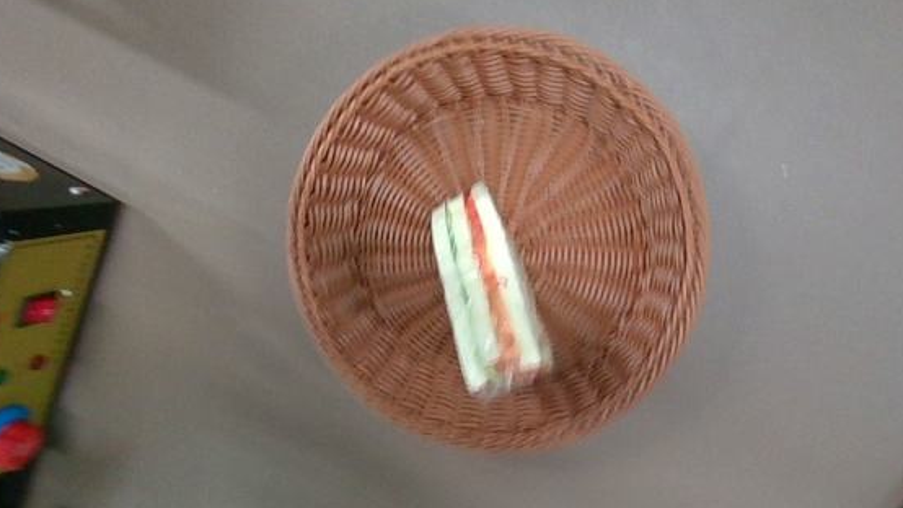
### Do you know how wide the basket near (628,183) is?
28.9 cm

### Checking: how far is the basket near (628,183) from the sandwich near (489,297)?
13.9 cm

